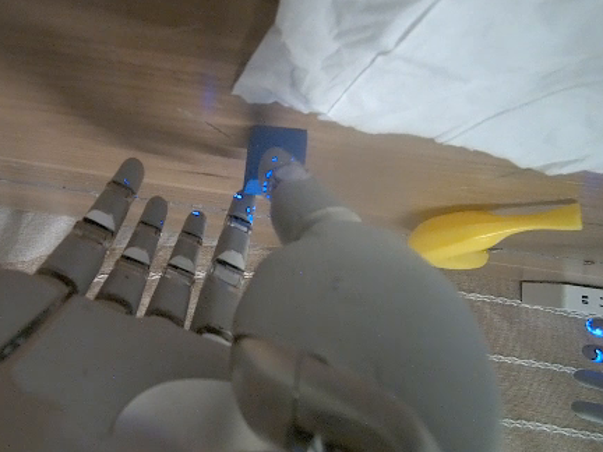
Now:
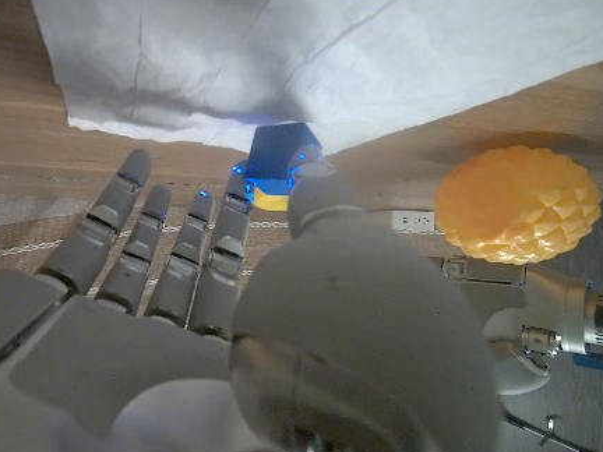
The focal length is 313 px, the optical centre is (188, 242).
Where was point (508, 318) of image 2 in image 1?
out of view
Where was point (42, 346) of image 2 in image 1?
on the gripper
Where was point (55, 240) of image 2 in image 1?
hidden
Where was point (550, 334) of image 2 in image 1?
out of view
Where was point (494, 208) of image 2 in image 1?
out of view
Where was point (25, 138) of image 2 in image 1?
[145, 128]
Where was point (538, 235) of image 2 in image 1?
out of view
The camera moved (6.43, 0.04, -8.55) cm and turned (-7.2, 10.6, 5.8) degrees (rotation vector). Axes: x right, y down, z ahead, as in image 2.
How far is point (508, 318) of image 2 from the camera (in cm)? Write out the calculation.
In image 1: out of view, so can't triangulate
Depth ≈ 29.4 cm
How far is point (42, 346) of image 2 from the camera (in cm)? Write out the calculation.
In image 1: it moves with the camera, so can't triangulate
Depth ≈ 6.2 cm
